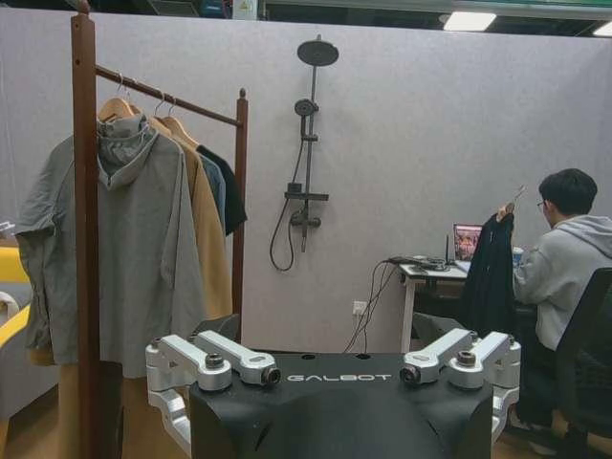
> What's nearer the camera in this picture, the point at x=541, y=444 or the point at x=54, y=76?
Looks like the point at x=541, y=444.
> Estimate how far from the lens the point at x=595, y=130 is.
Roughly 2.20 m.
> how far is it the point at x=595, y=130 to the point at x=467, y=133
~0.85 m
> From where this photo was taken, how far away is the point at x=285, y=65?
It's about 2.18 m away.
